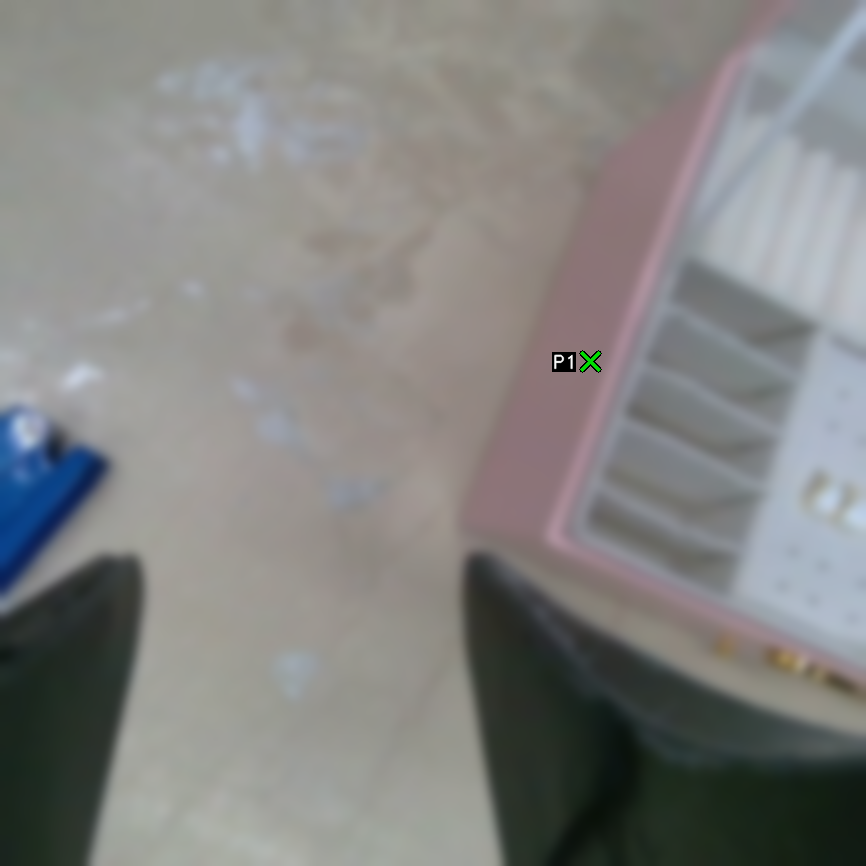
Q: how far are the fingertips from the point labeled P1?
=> 5.7 inches.
